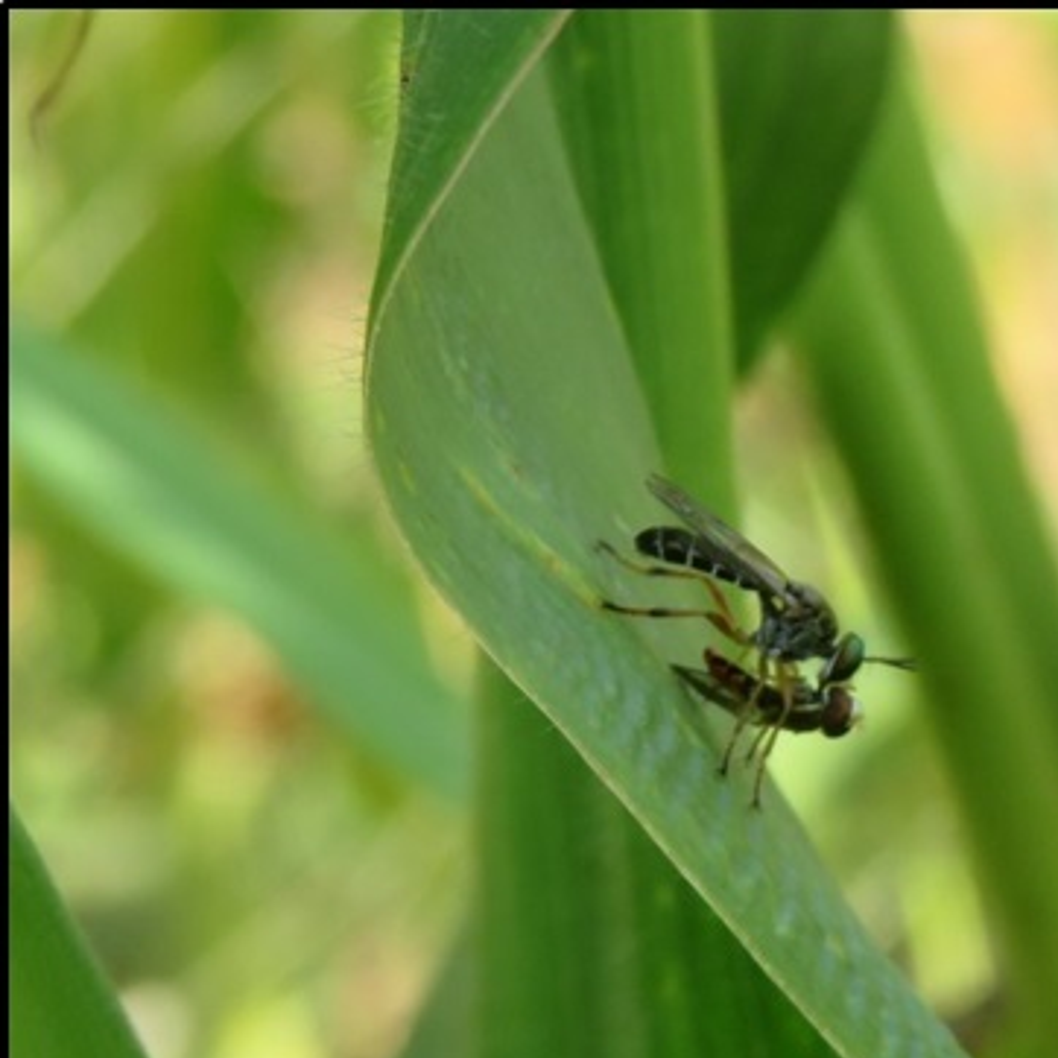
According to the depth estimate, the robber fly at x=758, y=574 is 168 mm from the camera.
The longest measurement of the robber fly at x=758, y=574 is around 13 mm.
